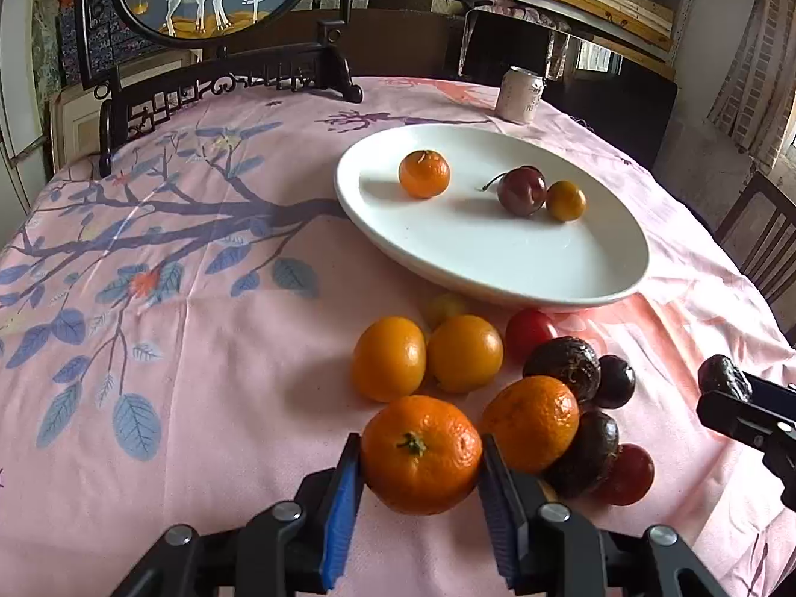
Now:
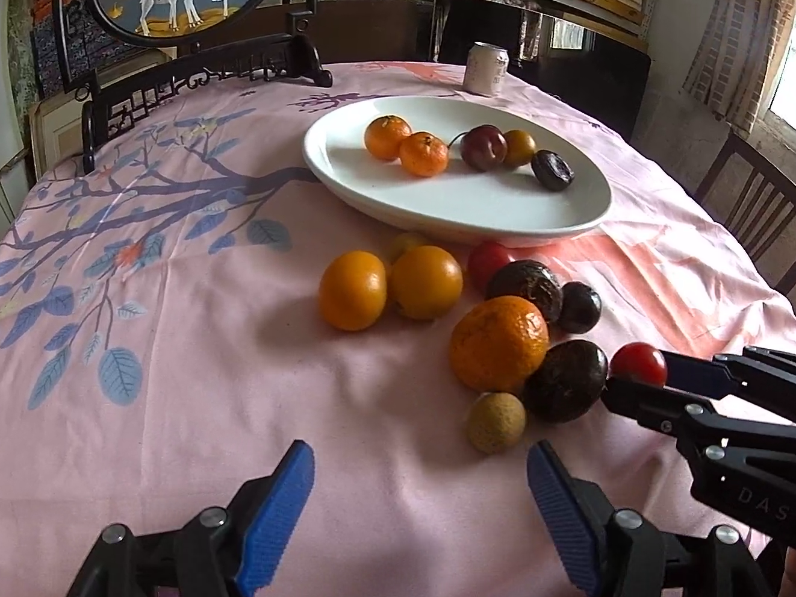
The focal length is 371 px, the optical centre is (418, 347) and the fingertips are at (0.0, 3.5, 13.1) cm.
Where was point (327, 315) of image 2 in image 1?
[360, 384]
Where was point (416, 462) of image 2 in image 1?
[449, 544]
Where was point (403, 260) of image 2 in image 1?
[443, 329]
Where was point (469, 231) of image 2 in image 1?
[510, 297]
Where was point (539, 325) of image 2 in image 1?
[568, 410]
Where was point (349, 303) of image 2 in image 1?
[386, 375]
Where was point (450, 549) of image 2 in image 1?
out of view
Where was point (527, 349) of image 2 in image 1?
[553, 437]
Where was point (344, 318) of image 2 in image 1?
[379, 389]
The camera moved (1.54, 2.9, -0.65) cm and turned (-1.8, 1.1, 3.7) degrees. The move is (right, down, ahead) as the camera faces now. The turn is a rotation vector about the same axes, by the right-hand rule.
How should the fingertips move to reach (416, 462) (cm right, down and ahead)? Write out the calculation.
Match in image 1: (449, 544)
Lens distortion: too large to triangulate
Depth ~ 14.5 cm
Right of the camera = (x - centre x) * depth / focal length = (416 - 418) * 14.5 / 371 = -0.1 cm
Down from the camera = (y - centre y) * depth / focal length = (462 - 347) * 14.5 / 371 = 4.5 cm
From the fingertips = (right, down, depth) - fingertips = (-0.1, 4.5, 14.5) - (0.0, 3.5, 13.1) = (-0.1, 1.0, 1.4) cm
Between the fingers? maybe
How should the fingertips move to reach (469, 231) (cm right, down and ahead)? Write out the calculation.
Match in image 1: (510, 297)
Lens distortion: too large to triangulate
Depth ~ 19.1 cm
Right of the camera ~ 2.7 cm
Down from the camera ~ -6.3 cm
From the fingertips = (right, down, depth) - fingertips = (2.7, -6.3, 19.1) - (0.0, 3.5, 13.1) = (2.7, -9.8, 6.0) cm
Between the fingers? no
